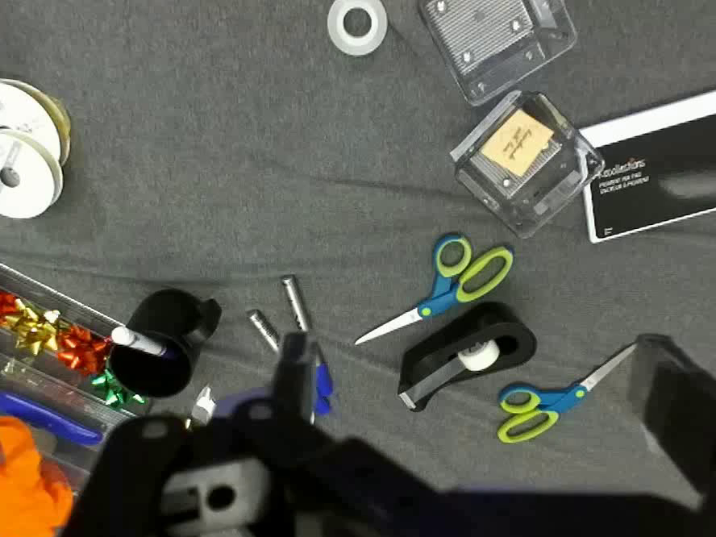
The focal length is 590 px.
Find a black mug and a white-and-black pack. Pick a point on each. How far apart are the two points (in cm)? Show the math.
Black mug: pixel (155, 367), depth ~ 63.3 cm
White-and-black pack: pixel (691, 156), depth ~ 60.4 cm
Offset in the image plane ~ 59.9 cm
Depth offset = 63.3 - 60.4 = 2.9 cm
Distance = sqrt(offset in the image plane**2 + depth offset**2) = sqrt(59.9**2 + 2.9**2) = 60.0 cm
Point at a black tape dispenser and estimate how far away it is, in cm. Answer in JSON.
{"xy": [468, 355], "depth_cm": 65.8}
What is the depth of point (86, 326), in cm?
67.6
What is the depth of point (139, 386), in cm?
62.2
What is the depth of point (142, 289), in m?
0.666
